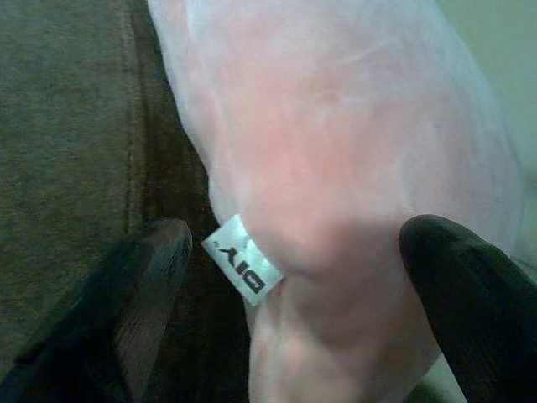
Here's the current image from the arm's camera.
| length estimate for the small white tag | 0.026 meters |
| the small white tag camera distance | 0.110 meters |
